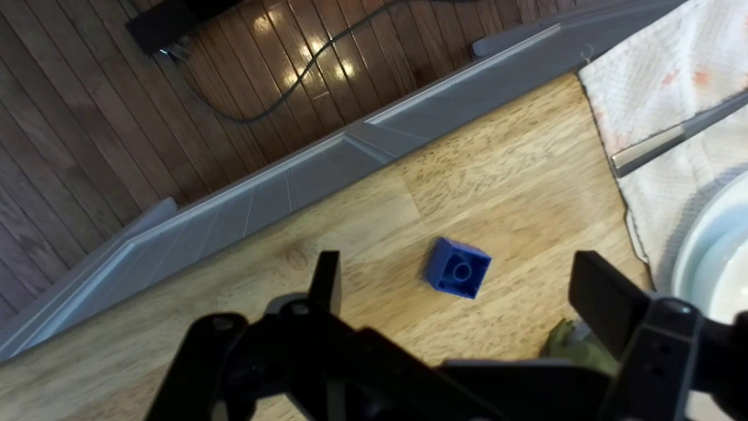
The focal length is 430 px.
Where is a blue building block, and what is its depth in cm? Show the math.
Position in the image: (458, 261)
Edge pixels: (429, 258), (482, 279)
Size in pixels = √((482 − 429)² + (279 − 258)²) = 57 px
Actual size ≈ 3.8 cm
Distance = focal length × actual size ÷ size in pixels = 430 × 3.8 ÷ 57 = 28.7 cm
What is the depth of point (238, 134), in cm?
114.1
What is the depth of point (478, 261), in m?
0.289
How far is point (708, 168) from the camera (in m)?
0.327
